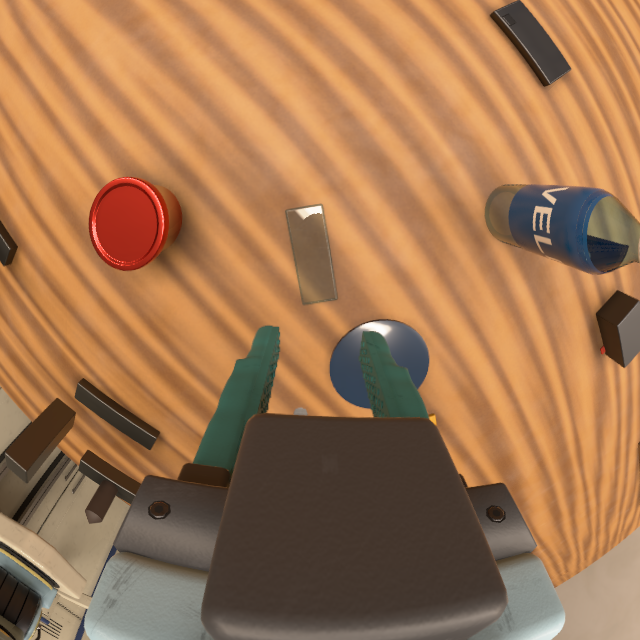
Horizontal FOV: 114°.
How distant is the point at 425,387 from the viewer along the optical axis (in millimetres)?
322

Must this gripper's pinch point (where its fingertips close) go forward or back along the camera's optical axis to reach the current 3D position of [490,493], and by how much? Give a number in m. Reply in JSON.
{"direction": "back", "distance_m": 0.112}

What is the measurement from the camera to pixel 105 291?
278mm

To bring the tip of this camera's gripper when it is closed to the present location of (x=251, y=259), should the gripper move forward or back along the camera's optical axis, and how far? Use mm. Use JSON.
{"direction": "forward", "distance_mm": 103}

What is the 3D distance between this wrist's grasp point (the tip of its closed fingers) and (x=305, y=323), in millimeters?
126

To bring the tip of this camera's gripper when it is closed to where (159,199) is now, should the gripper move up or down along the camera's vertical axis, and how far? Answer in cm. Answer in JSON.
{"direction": "up", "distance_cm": 10.0}

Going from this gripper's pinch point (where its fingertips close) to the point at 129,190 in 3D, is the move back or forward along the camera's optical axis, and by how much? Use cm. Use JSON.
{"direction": "forward", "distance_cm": 3.1}

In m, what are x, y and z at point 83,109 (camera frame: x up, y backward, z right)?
(0.207, -0.207, -0.232)

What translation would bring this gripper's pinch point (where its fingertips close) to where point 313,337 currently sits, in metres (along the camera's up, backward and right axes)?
(-0.004, -0.131, -0.006)

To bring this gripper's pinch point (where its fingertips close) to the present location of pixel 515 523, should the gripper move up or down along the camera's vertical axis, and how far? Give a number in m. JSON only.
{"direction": "down", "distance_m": 0.030}

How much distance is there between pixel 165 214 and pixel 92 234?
0.070m

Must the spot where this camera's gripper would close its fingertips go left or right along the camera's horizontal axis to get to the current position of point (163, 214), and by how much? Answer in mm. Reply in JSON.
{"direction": "left", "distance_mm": 114}

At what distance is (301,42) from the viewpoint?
20.0 cm

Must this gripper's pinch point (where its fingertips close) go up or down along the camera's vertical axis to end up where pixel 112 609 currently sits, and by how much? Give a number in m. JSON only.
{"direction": "down", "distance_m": 0.032}

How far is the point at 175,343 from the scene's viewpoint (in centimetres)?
30.0

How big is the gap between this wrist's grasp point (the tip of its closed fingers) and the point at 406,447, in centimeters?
12.6

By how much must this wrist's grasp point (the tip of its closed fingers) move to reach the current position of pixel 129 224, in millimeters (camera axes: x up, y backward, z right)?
(85, -41, -146)

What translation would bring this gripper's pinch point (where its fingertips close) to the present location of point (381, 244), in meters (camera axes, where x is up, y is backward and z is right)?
(0.077, -0.099, 0.053)

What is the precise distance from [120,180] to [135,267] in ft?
0.228

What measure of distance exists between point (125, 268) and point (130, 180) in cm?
6.9
